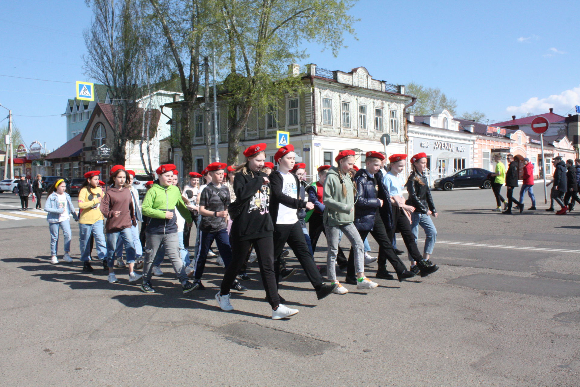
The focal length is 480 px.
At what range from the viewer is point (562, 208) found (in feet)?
44.3

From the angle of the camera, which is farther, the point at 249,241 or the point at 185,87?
the point at 185,87

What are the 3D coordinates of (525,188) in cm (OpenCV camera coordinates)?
(726, -15, 1469)

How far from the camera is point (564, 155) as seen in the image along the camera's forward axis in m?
70.0

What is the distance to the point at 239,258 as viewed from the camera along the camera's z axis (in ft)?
16.5

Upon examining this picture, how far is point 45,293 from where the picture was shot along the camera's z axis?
6.26 metres

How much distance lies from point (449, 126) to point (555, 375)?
45106 mm

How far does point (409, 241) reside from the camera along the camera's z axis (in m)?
6.46

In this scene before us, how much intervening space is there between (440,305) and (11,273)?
21.9ft

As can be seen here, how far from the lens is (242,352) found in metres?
3.90

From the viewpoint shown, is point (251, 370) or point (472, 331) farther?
point (472, 331)

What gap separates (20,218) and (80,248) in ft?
40.5

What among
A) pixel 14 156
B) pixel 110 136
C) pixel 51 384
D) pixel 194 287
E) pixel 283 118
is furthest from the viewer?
pixel 14 156

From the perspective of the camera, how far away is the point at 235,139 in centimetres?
2588

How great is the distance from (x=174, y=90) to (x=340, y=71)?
12.1 meters

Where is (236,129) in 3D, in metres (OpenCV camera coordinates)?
(-2.91, -3.45, 25.72)

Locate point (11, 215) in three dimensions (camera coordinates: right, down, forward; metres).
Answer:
(-12.23, 0.95, 20.97)

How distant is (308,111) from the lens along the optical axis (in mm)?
33189

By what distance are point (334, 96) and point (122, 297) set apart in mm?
30390

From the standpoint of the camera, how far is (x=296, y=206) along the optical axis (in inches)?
205

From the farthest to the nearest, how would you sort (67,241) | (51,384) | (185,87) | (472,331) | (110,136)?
(110,136) → (185,87) → (67,241) → (472,331) → (51,384)

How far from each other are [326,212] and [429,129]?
3889 cm

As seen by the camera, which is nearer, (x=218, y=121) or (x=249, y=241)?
(x=249, y=241)
